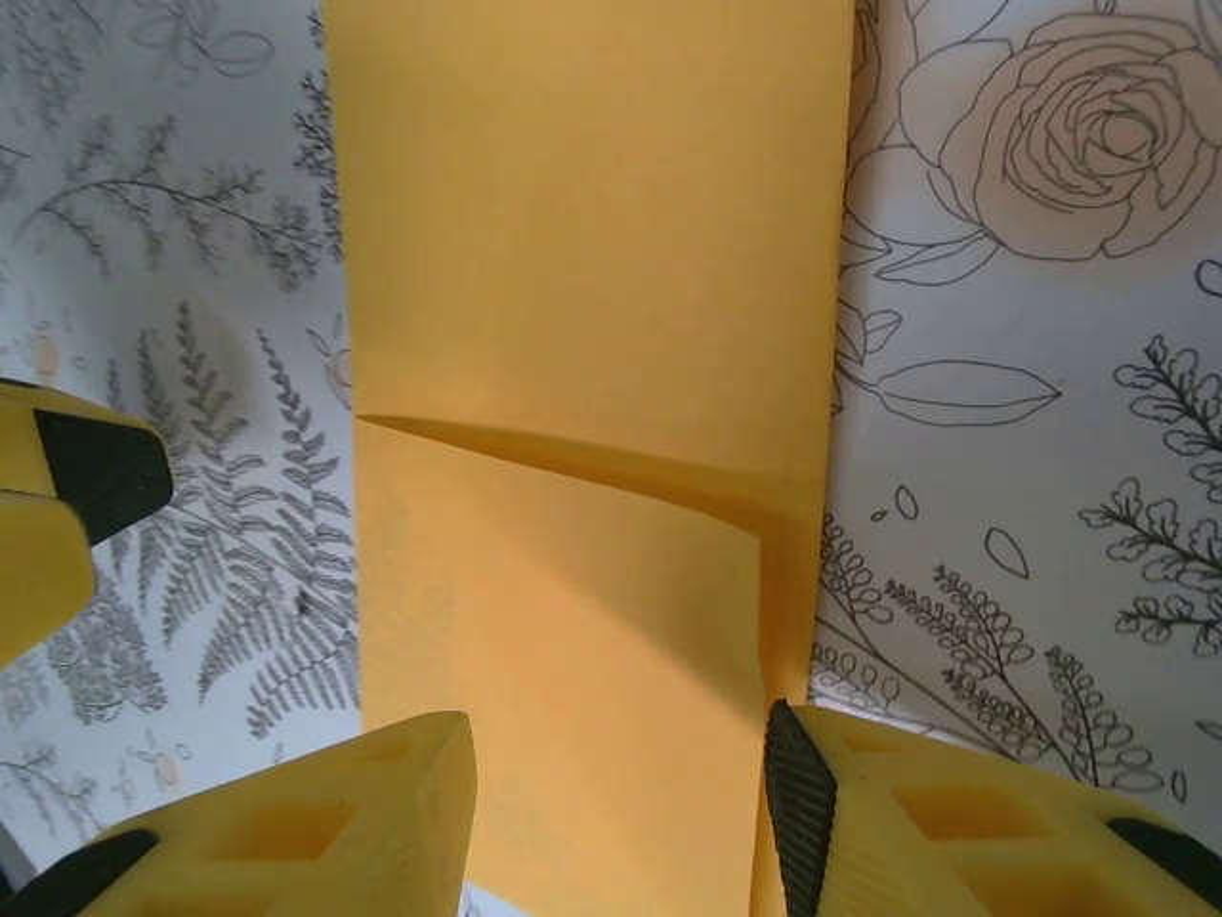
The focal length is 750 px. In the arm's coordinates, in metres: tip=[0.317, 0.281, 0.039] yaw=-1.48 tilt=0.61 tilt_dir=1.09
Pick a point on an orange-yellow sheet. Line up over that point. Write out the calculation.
Orange-yellow sheet: pixel (592, 186)
Where the gripper would land: (704, 673)
Gap right in the picture ~ -0.017 m
Gap up in the picture ~ 0.074 m
Picture right, in the arm's axes = (cos(yaw), sin(yaw)) = (cos(-1.48), sin(-1.48)) = (0.091, -0.996)
Picture up, in the arm's axes = (-sin(yaw), cos(yaw)) = (0.996, 0.091)
Move = gap right * picture right + gap up * picture up = -0.017 * (0.091, -0.996) + 0.074 * (0.996, 0.091) = (0.072, 0.024) m
Target = tip + move = (0.317, 0.281) + (0.072, 0.024) = (0.389, 0.305) m
Distance to move = sqrt(0.072**2 + 0.024**2) = 0.076 m
Lined up to begin with (within 0.02 m)? 0.076 >= 0.02, so no
